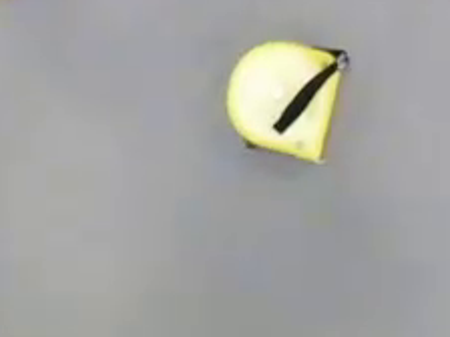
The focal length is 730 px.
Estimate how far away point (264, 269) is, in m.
0.42
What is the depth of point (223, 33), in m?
0.40
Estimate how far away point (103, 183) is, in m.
0.42
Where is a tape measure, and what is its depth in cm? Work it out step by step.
Pixel: (284, 99)
Opposite edges: (227, 82), (335, 108)
Size in the image = √((335 − 227)² + (108 − 82)²) = 111 px
True size ≈ 5.9 cm
Distance from the camera = focal length × true size / size in the image = 730 × 5.9 / 111 = 38.8 cm
